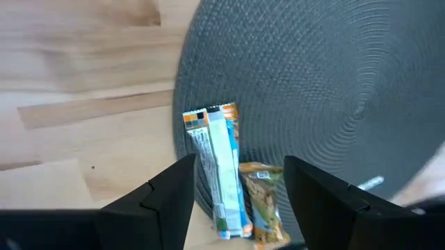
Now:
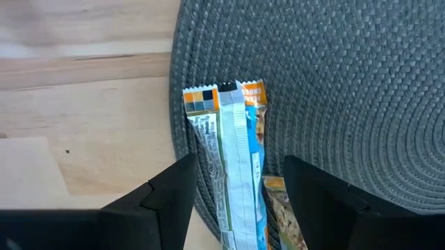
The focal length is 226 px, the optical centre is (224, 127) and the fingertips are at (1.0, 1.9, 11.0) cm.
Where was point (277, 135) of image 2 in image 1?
[244, 135]
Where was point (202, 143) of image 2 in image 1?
[199, 147]
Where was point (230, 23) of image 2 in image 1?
[212, 70]
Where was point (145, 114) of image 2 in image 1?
[155, 132]
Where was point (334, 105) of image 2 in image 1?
[276, 113]
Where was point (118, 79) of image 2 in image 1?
[135, 110]
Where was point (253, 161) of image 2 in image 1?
[233, 155]
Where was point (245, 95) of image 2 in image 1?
[224, 113]
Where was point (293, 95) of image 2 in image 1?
[252, 109]
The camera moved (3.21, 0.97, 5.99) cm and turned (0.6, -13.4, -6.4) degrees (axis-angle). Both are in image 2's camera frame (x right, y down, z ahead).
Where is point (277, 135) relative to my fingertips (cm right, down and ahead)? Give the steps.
In image 1: (244, 135)
Lens distortion: small
With the camera's turn undone = (244, 135) rotated by (-0.6, 13.4, 6.4) degrees = (298, 143)
Disparity in x = 298 - 277 = 21 px
Pixels from centre = 298 - 224 = 74 px
Depth = (focal length * move right - pixels from centre * move ahead) / disparity = (226 * 3.21 - 74 * 5.99) / 21 = (725.46 - 443.26) / 21 = 282.2 / 21 = 13.4 cm
Right of the camera = (x - centre x) * depth / focal length = (277 - 224) * 13.4 / 226 = 3.1 cm
Down from the camera = (y - centre y) * depth / focal length = (135 - 127) * 13.4 / 226 = 0.5 cm
Offset = (right, down, depth) - fingertips = (3.1, 0.5, 13.4) - (1.0, 1.9, 11.0) = (2.1, -1.4, 2.4) cm
Between the fingers? no
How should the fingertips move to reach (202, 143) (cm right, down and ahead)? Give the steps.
In image 1: (199, 147)
Lens distortion: small
With the camera's turn undone = (199, 147) rotated by (-0.6, 13.4, 6.4) degrees = (250, 149)
Disparity in x = 250 - 202 = 48 px
Pixels from centre = 250 - 224 = 26 px
Depth = (focal length * move right - pixels from centre * move ahead) / disparity = (226 * 3.21 - 26 * 5.99) / 48 = (725.46 - 155.74) / 48 = 569.72 / 48 = 11.9 cm
Right of the camera = (x - centre x) * depth / focal length = (202 - 224) * 11.9 / 226 = -1.2 cm
Down from the camera = (y - centre y) * depth / focal length = (143 - 127) * 11.9 / 226 = 0.8 cm
Offset = (right, down, depth) - fingertips = (-1.2, 0.8, 11.9) - (1.0, 1.9, 11.0) = (-2.2, -1.1, 0.9) cm
Between the fingers? maybe
